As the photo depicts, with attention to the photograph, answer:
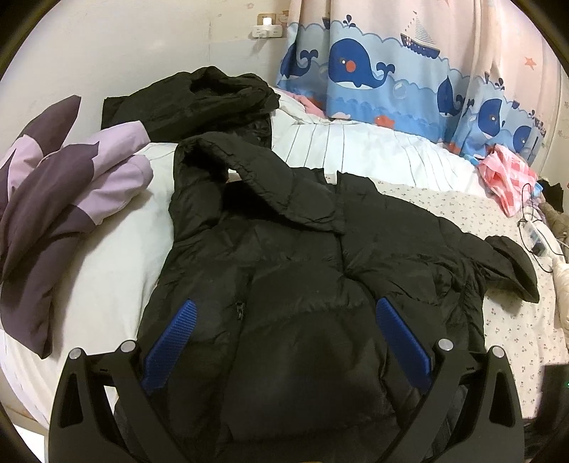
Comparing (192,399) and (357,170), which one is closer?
(192,399)

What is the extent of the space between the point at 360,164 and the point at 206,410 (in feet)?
2.186

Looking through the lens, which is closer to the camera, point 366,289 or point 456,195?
point 366,289

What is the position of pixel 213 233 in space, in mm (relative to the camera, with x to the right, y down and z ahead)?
(-97, -8, 293)

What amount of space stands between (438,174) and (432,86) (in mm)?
471

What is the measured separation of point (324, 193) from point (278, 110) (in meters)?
0.481

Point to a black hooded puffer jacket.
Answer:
[302,256]

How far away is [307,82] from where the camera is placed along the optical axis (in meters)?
0.798

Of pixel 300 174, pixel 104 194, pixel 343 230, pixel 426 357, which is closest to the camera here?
pixel 426 357

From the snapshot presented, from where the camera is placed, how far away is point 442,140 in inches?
31.55

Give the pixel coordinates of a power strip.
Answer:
(537,239)

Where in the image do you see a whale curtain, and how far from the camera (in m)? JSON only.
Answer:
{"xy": [391, 71], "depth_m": 0.633}

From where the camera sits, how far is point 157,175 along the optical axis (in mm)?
335

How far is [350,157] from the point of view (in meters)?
0.619

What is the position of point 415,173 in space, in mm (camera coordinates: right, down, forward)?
(424, -213, 589)

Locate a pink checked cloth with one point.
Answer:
[509, 178]

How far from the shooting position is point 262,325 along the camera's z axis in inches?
7.51

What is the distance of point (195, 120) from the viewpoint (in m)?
0.440

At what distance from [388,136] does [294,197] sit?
63.7 cm

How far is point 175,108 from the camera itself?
418 millimetres

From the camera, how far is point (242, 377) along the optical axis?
0.156m
